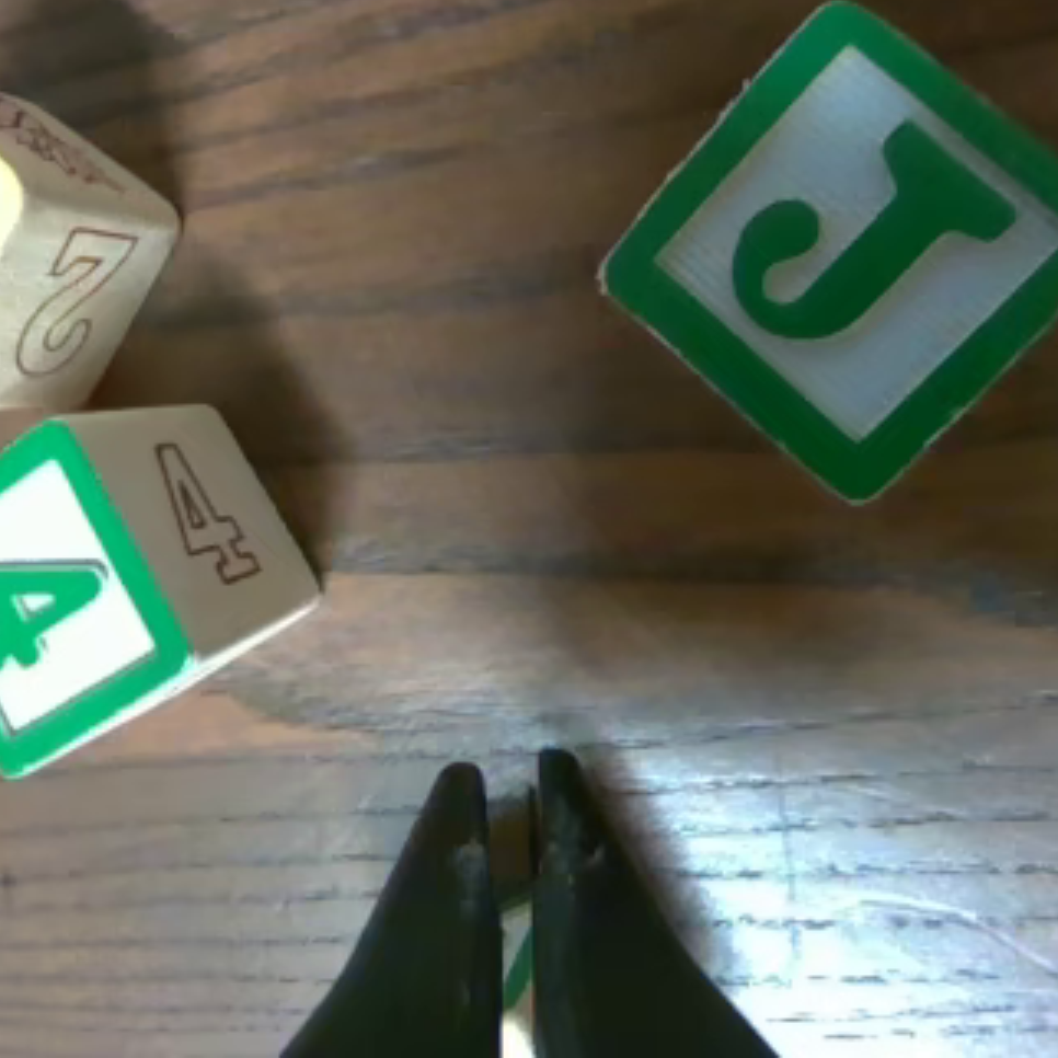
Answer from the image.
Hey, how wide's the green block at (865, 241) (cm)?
around 3.0 cm
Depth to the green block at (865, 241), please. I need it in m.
around 0.085 m
